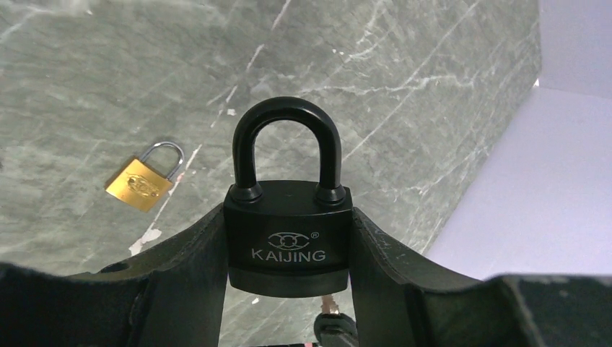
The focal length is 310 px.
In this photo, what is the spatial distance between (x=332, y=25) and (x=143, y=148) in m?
0.200

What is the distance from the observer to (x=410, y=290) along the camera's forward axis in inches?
2.40

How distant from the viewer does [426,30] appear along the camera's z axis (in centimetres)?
38.2

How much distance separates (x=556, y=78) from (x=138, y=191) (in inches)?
33.23

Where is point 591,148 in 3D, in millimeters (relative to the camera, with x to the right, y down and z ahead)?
(585, -55, 630)

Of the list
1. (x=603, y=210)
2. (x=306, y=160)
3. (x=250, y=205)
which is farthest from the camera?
(x=603, y=210)

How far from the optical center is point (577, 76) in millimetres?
643

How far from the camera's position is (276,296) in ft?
0.453

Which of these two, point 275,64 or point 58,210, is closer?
point 58,210

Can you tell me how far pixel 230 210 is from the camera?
123 mm

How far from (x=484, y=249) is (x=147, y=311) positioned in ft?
2.494

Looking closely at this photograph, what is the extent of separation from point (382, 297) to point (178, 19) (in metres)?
0.221

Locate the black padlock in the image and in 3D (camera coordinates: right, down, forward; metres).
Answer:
[289, 230], at (-0.006, 0.022, 0.123)

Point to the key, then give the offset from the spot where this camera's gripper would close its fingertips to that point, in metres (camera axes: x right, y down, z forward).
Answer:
(332,316), offset (0.022, 0.065, 0.033)

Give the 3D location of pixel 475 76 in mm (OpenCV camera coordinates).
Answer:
(280, -161, 506)

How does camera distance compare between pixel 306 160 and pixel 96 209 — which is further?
pixel 306 160

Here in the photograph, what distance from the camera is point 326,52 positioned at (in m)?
0.303

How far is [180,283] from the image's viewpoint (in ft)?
0.259

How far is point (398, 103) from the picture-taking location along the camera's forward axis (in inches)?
16.01
